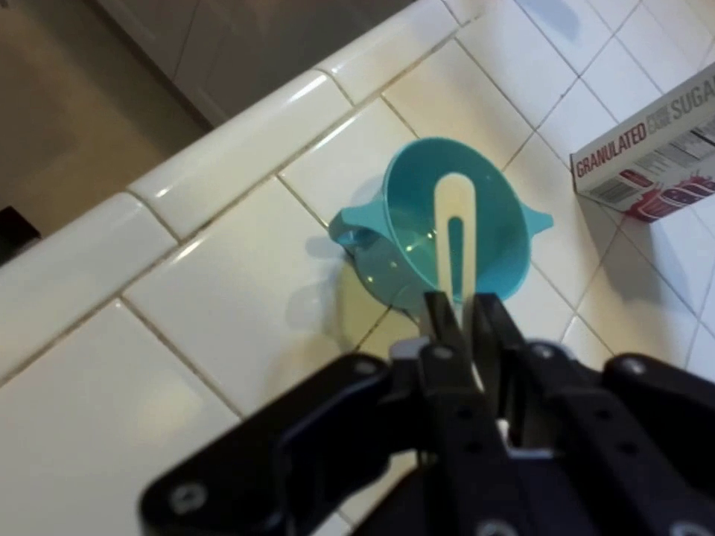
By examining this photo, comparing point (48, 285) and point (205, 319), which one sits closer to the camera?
point (48, 285)

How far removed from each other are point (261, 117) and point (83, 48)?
1.029m

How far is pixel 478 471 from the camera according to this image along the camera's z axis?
0.081 m

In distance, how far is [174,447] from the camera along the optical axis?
244mm

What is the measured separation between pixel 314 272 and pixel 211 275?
58 millimetres

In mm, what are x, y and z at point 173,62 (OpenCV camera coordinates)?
(-376, -423, 1127)

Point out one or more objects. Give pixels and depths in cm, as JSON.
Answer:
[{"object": "blue two-handled cup", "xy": [502, 228], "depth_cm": 32.3}]

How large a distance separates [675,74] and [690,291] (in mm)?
280

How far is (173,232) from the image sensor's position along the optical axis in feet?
0.905

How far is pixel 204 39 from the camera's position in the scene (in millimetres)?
1037

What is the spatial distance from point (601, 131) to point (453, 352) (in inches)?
17.81

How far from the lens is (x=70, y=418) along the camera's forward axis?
0.750 feet

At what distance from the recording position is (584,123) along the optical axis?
0.495 meters

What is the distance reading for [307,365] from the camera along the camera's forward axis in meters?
0.287

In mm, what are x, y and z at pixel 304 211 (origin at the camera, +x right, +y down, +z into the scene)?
(-31, -33, 317)

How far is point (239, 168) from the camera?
0.306 metres

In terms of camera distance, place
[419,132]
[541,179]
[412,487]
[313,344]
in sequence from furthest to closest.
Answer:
[541,179], [419,132], [313,344], [412,487]

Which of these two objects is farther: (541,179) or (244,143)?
(541,179)
